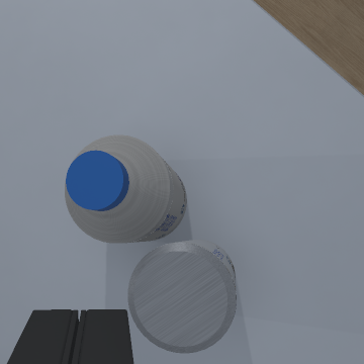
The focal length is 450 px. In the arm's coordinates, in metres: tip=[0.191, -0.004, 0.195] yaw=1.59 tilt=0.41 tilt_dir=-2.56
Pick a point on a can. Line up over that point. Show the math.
Can: pixel (183, 295)
Spot straight below the gripper: (163, 277)
Error right in the image ≈ 0.009 m
Error up in the image ≈ -0.009 m
Image right, in the arm's axes = (cos(yaw), sin(yaw)) = (cos(1.59), sin(1.59)) = (-0.019, 1.000)
Image up, in the arm's axes = (-sin(yaw), cos(yaw)) = (-1.000, -0.019)
Move = error right × image right + error up × image up = 0.009 × (-0.019, 1.000) + (-0.009) × (-1.000, -0.019) = (0.009, 0.009) m
Goal = tip + move = (0.191, -0.004) + (0.009, 0.009) = (0.200, 0.005) m
Distance to move = √(0.009² + 0.009²) = 0.013 m
Lined up before the move (within 0.02 m)? 0.013 < 0.02, so yes
